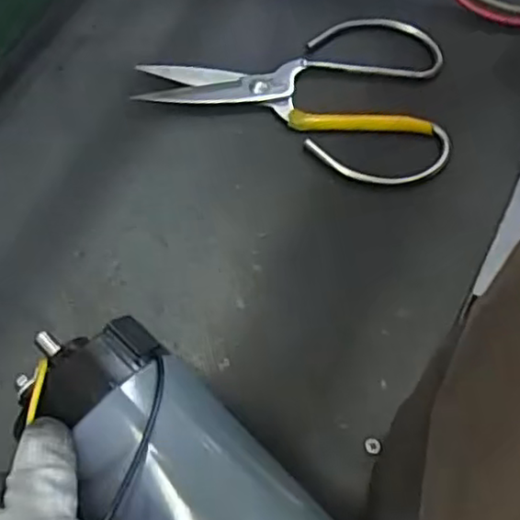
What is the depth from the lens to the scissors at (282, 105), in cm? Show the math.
Opposite edges: (135, 67), (443, 65)
True span parallel to the image plane ≈ 20.3 cm
Apparent span = √((443 − 135)² + (67 − 65)²) = 308 px
Focal length ≈ 650 px
Distance = focal length × true span ÷ apparent span = 650 × 20.3 ÷ 308 = 42.8 cm
